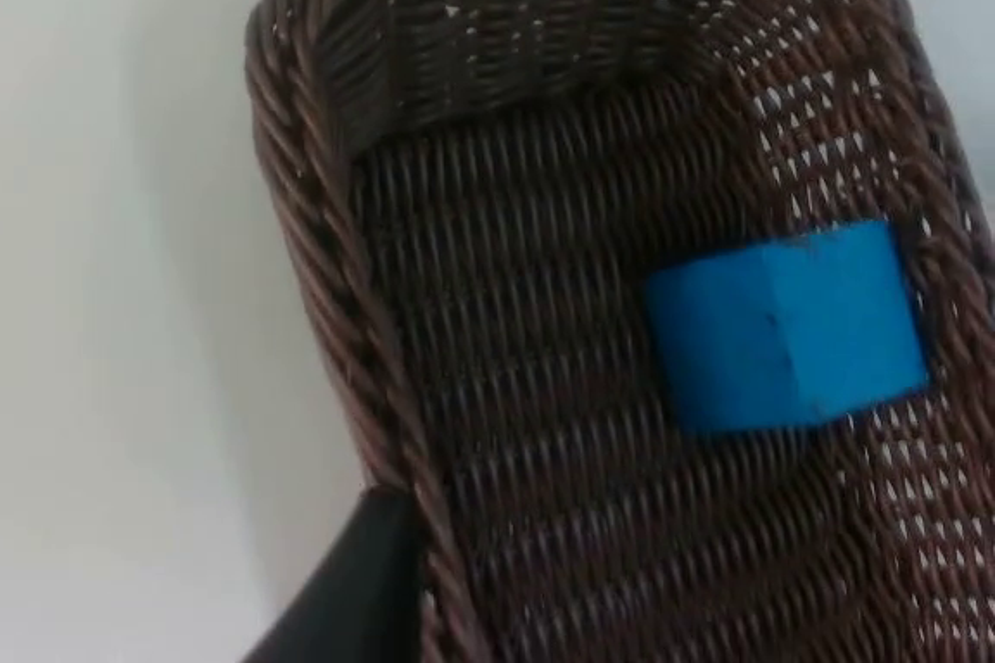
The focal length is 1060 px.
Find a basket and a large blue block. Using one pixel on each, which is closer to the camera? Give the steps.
Basket: pixel (520, 111), depth: about 32.9 cm
Large blue block: pixel (781, 334), depth: about 28.0 cm
Compare the depths: 28.0 < 32.9
Answer: large blue block
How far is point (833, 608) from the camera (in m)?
0.333
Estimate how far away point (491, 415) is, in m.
0.307
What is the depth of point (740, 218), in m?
0.347
